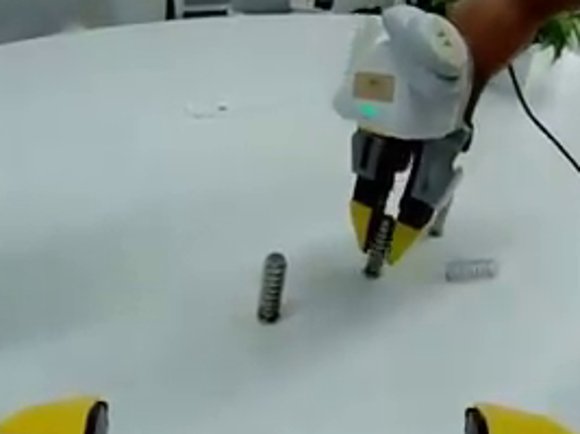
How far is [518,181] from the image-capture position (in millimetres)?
564

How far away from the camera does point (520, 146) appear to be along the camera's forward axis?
26.33 inches

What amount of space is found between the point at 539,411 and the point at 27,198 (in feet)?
1.638

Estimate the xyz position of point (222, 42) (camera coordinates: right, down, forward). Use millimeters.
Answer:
(-149, -384, 955)

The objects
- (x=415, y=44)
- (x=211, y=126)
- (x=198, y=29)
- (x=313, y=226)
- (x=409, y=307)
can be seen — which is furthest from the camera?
(x=198, y=29)

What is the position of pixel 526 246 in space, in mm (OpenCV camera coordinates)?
(252, 33, 445)

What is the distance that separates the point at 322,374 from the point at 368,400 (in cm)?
3.6

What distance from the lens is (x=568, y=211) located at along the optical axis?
51.5 centimetres

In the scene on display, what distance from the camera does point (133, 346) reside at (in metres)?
0.298

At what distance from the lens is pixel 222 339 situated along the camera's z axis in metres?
0.315

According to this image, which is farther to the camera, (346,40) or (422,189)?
(346,40)

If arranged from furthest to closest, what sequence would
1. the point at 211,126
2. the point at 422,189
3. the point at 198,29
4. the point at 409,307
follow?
1. the point at 198,29
2. the point at 211,126
3. the point at 409,307
4. the point at 422,189

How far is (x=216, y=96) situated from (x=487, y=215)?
431 mm

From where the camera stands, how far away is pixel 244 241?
405 mm

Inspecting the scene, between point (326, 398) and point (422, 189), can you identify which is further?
point (422, 189)

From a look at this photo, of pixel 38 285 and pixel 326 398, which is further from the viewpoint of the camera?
pixel 38 285

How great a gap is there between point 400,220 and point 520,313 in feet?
0.479

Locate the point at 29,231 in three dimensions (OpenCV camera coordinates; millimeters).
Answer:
(-242, 15, 380)

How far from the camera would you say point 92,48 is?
33.96 inches

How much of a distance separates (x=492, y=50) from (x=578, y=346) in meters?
0.259

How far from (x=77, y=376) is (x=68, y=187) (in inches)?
9.43

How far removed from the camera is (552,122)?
2.630 ft

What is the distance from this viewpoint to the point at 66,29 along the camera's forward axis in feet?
3.788
